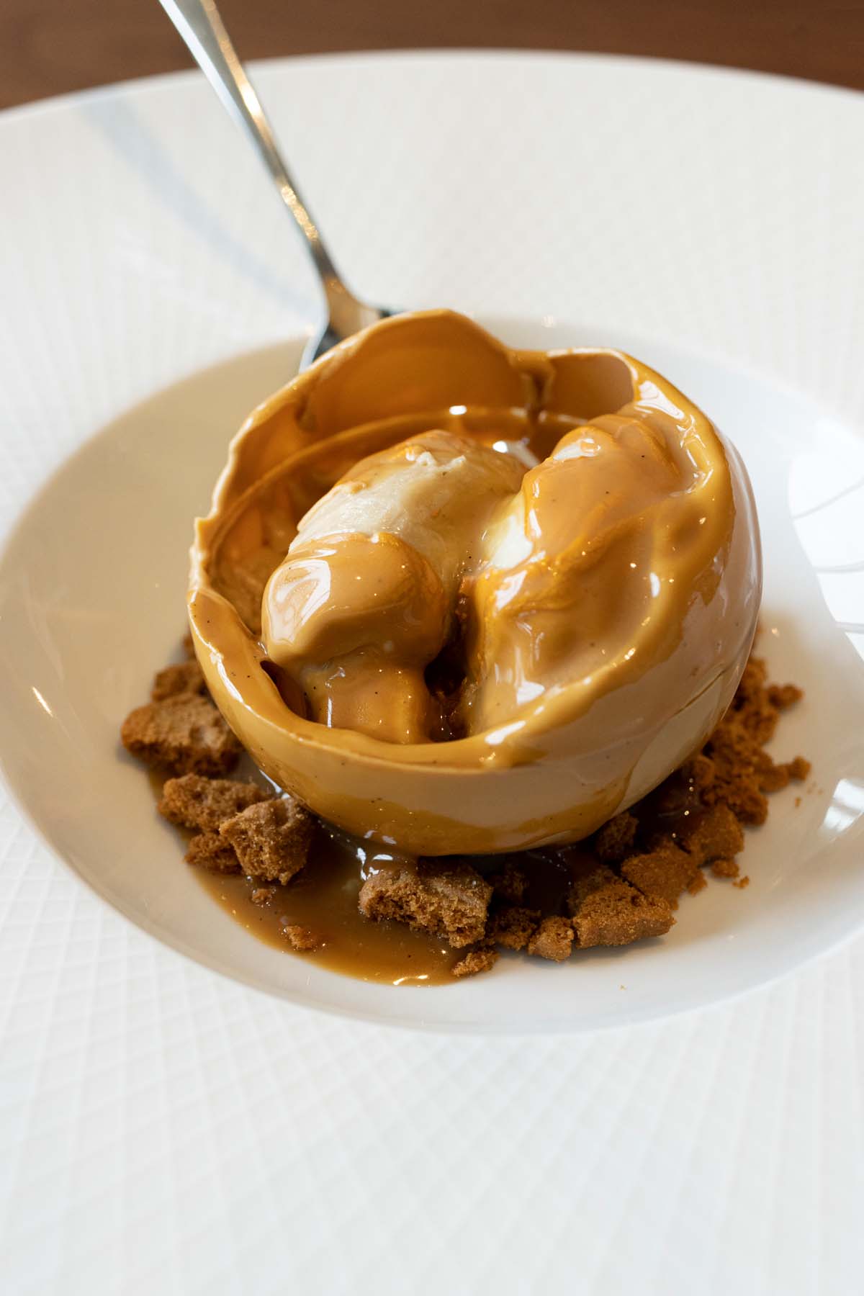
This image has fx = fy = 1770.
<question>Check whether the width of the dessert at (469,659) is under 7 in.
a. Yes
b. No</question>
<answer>a. Yes</answer>
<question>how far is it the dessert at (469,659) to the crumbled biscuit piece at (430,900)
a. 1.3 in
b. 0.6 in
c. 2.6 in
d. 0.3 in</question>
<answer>a. 1.3 in</answer>
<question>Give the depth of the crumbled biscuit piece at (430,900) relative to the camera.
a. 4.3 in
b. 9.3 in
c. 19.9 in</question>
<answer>b. 9.3 in</answer>
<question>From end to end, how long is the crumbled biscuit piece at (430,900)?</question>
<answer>0.7 in</answer>
